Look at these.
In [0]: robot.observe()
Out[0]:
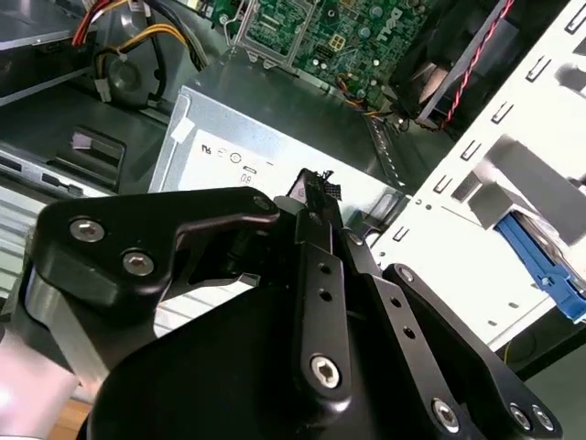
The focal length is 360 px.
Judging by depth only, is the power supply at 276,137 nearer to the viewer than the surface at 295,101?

yes

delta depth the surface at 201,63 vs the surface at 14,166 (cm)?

about 9.0 cm

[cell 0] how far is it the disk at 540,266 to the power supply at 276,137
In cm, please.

about 24.9 cm

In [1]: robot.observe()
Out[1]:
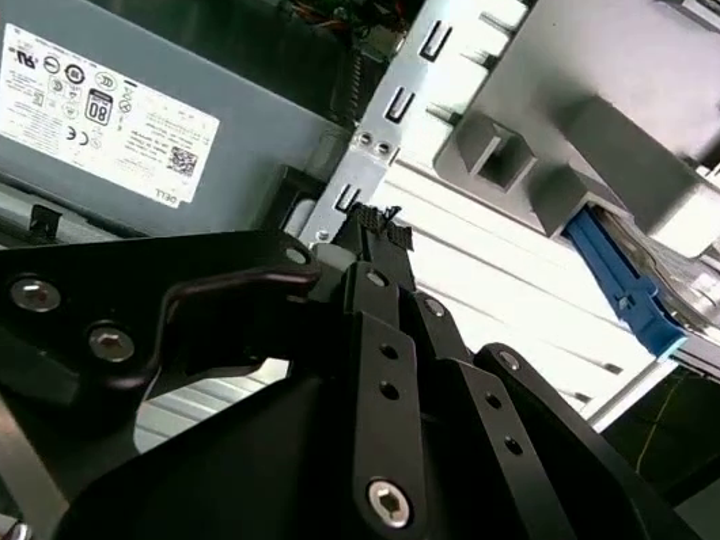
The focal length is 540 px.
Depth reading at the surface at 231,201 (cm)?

about 21.0 cm

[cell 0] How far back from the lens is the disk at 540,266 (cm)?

about 29.6 cm

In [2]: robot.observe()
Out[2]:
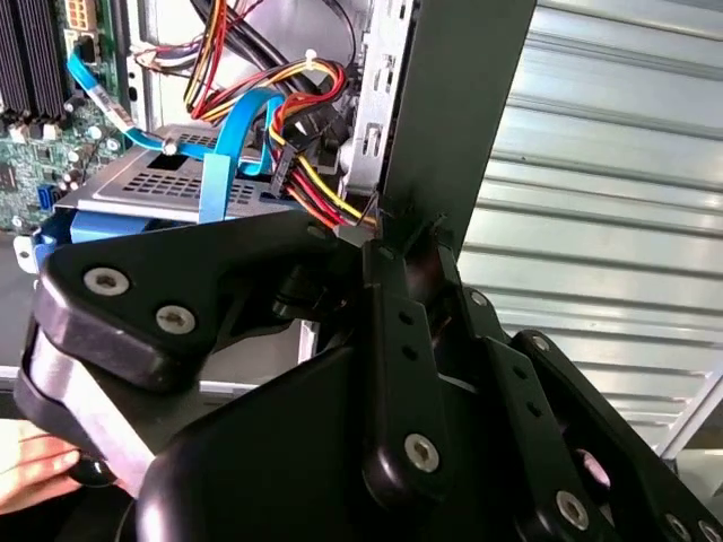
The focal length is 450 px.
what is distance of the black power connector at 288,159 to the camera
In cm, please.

about 15.7 cm

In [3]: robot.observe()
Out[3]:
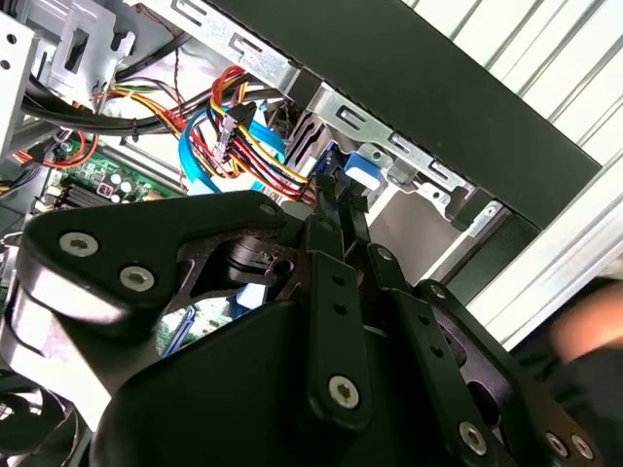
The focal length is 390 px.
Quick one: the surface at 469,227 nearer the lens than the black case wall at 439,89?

no

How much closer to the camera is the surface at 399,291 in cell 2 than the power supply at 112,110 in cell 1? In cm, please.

8.2 cm

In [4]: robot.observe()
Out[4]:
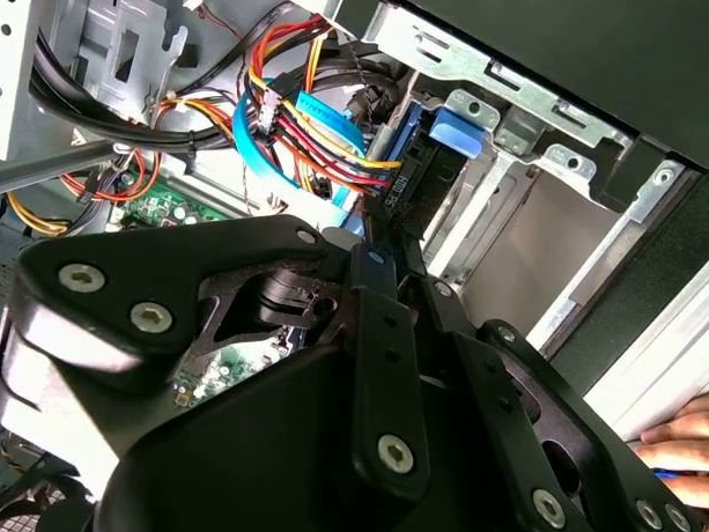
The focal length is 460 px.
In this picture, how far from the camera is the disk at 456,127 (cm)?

about 14.0 cm

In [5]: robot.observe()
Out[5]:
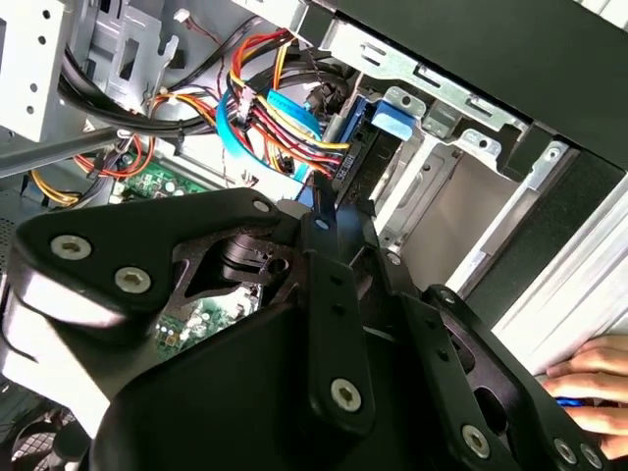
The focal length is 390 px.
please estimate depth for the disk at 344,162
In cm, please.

about 16.3 cm

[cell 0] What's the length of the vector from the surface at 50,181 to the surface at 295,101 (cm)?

about 16.5 cm

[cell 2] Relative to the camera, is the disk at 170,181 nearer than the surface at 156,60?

yes

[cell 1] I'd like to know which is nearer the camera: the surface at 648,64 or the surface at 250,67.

the surface at 250,67

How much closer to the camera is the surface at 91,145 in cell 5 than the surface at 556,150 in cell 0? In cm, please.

8.0 cm

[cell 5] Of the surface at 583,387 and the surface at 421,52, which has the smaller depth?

the surface at 421,52

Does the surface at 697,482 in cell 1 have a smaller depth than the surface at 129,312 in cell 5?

no

